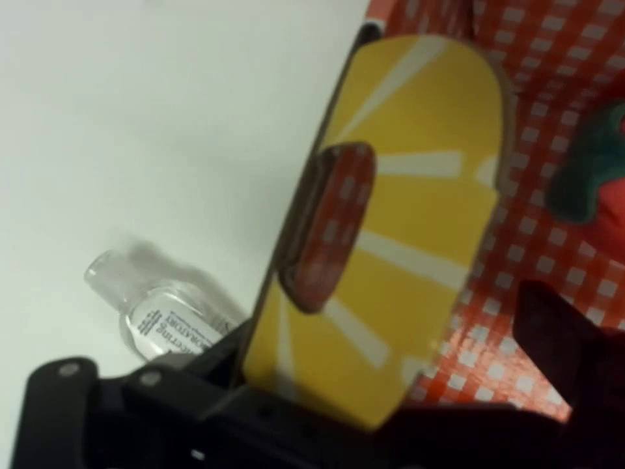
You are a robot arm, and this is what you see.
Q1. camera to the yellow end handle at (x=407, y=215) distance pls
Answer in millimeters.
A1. 83

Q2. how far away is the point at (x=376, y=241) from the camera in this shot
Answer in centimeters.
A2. 8.6

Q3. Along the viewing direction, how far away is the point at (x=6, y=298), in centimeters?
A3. 24.3

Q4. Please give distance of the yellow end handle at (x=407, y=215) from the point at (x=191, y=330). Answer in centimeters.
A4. 13.7

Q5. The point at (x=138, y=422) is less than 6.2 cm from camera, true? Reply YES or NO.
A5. NO

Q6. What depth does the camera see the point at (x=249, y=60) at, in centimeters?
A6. 21.6

